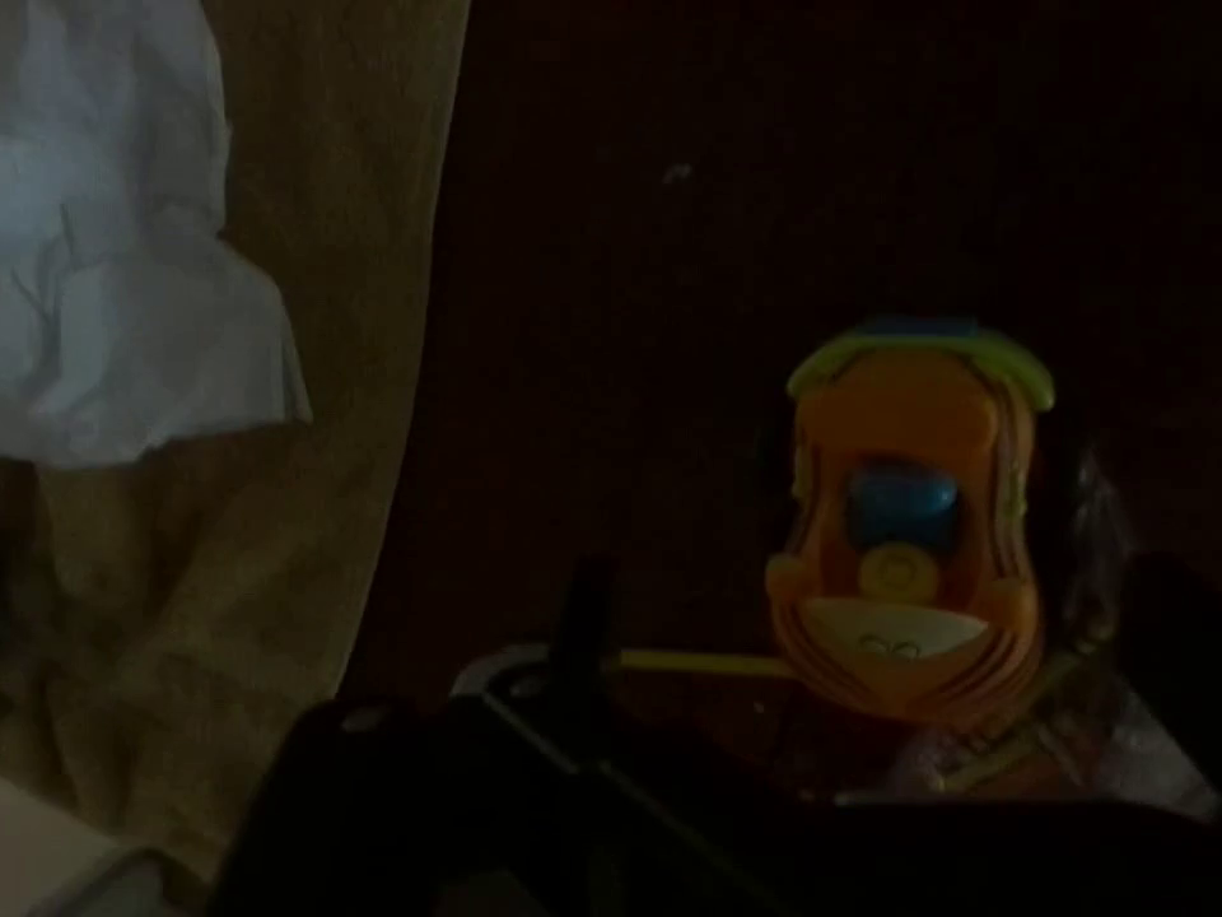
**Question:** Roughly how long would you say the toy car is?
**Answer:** 106 mm

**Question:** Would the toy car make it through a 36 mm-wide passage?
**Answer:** nope

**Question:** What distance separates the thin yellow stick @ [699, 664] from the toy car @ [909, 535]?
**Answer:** 119 mm

